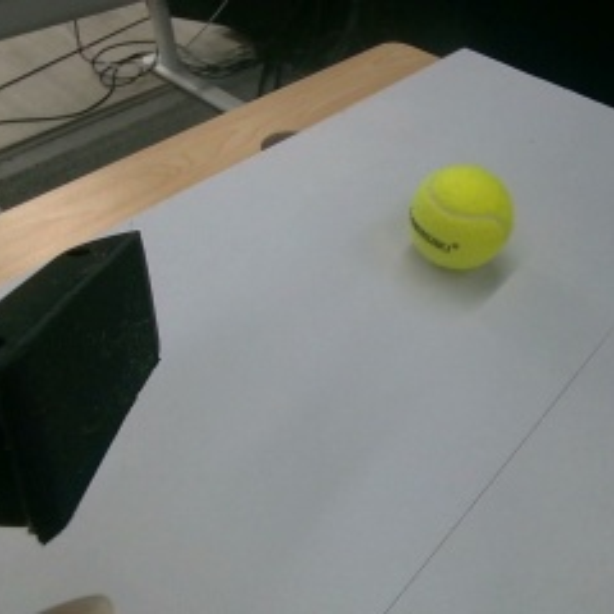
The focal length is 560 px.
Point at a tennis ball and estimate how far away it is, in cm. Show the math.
Pixel: (464, 205)
Edge pixels: (438, 261), (484, 170)
Size in pixels = √((484 − 438)² + (261 − 170)²) = 102 px
Physical size ≈ 6.2 cm
Depth = focal length × physical size ÷ size in pixels = 560 × 6.2 ÷ 102 = 34.0 cm
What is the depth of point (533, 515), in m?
0.26
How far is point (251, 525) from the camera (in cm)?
25.1
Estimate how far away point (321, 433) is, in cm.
28.5
